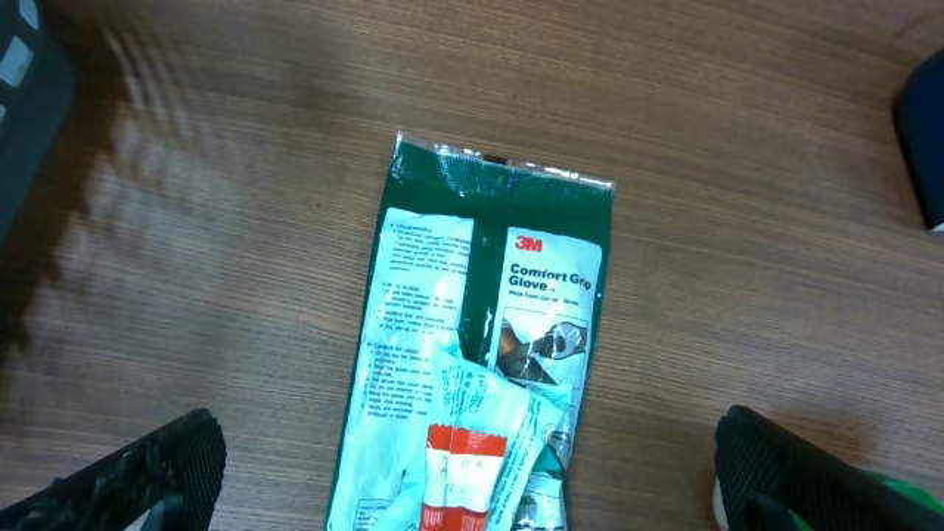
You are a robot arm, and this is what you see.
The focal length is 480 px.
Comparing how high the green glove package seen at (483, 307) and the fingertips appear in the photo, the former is higher.
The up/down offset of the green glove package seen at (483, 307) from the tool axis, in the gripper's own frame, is 66 millimeters down.
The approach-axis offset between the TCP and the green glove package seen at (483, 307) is 159 millimeters.
